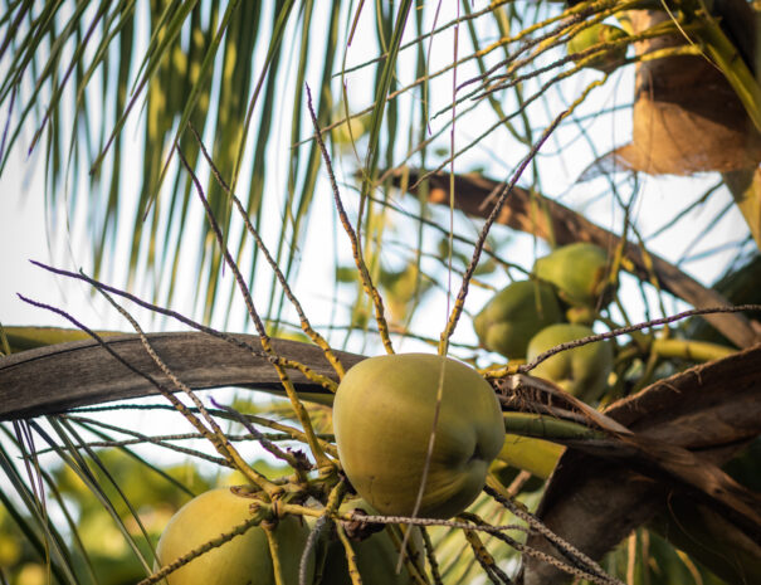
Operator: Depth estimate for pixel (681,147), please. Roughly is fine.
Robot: 2.2 metres.
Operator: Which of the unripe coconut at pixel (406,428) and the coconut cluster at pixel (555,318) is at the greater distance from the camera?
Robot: The coconut cluster.
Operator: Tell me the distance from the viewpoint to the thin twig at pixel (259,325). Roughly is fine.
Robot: 1.7 metres.
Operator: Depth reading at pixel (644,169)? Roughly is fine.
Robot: 2.3 metres.
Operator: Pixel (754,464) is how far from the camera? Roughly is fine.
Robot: 2.9 metres.
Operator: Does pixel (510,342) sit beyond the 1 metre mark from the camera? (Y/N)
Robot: Y.
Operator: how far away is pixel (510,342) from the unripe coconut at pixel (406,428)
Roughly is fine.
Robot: 1.3 metres.
